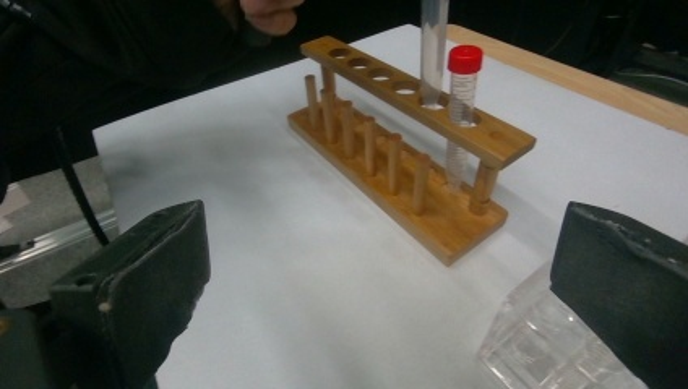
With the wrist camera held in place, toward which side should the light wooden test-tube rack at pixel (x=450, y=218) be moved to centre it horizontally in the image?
Left
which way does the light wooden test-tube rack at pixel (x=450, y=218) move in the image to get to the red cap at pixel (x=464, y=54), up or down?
Up
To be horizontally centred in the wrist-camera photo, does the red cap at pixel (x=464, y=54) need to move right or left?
Left
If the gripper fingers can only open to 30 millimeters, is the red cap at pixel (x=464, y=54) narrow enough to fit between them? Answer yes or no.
Yes
